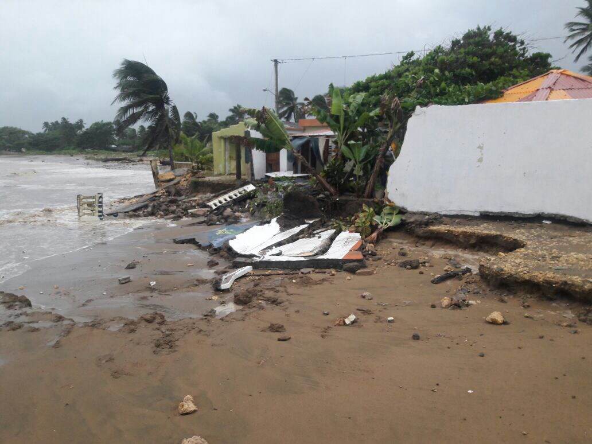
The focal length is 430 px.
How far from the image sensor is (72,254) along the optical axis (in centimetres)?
1038

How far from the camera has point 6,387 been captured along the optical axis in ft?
13.8

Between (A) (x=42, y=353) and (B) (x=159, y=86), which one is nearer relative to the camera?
(A) (x=42, y=353)

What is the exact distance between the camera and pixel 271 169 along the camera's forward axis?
19.1 metres

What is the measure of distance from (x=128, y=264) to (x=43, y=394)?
16.1 ft

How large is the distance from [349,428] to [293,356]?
128cm

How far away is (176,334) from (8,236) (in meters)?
11.0

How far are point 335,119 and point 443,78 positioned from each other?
4.19 metres

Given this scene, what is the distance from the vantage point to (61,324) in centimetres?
580

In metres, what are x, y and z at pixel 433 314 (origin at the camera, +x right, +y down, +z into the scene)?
(1.57, 1.05, 4.94)

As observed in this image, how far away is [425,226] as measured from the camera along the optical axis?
27.5ft

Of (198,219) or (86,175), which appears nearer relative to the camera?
(198,219)

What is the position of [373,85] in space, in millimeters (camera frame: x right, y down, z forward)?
(2627, -4605, 14570)

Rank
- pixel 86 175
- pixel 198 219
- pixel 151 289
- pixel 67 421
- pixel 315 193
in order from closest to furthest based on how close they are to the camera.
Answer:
pixel 67 421, pixel 151 289, pixel 315 193, pixel 198 219, pixel 86 175

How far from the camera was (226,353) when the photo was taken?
14.8 feet

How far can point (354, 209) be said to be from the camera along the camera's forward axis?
10.8m

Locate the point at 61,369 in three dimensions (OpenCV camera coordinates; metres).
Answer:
(-2.46, 1.54, 4.52)

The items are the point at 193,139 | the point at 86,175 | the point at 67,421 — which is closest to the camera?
the point at 67,421

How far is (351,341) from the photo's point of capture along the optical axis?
176 inches

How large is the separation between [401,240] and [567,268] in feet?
12.7

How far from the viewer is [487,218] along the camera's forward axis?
8.00 metres

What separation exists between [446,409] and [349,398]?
2.38 ft
